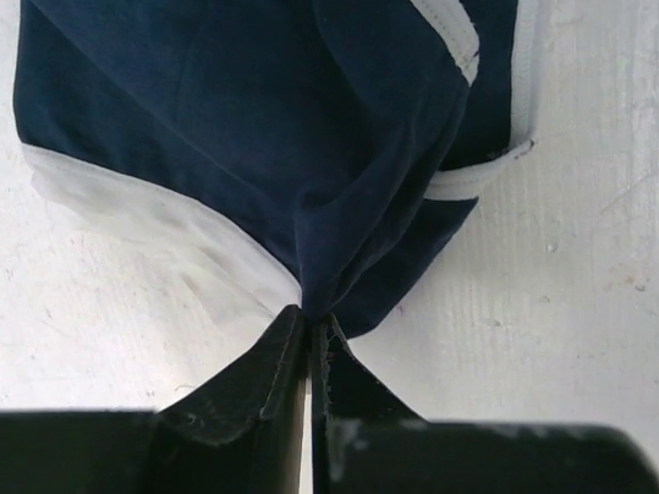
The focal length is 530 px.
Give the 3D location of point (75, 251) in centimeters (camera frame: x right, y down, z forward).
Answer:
(-10.6, 0.2, 21.9)

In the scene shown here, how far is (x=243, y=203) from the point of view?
0.173 metres

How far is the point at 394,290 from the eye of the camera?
167 millimetres

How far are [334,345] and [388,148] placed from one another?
55 mm

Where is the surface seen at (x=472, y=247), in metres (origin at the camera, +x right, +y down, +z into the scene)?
(0.044, 0.000, 0.163)

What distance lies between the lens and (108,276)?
8.57 inches

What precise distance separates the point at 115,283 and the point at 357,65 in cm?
13.9

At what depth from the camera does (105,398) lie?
0.247 metres

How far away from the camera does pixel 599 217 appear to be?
0.483ft

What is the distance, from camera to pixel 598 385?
6.52 inches

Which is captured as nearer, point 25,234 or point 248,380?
point 248,380

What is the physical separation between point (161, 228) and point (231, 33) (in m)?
0.074

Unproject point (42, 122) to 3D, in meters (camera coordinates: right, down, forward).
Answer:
(-0.102, -0.044, 0.187)

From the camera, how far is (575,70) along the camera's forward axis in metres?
0.136

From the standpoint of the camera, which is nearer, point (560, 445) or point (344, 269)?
point (560, 445)

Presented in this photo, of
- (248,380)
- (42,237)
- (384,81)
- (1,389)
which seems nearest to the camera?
(248,380)

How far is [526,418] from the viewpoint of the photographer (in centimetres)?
17.9

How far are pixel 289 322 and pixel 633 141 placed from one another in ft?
0.331

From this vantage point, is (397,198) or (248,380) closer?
(248,380)

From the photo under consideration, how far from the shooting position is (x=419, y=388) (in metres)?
0.188

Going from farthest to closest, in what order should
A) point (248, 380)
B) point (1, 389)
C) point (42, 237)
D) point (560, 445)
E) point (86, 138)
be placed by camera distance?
point (1, 389) > point (42, 237) > point (86, 138) > point (248, 380) > point (560, 445)

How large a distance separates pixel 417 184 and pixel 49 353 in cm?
20.2

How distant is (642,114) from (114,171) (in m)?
0.165
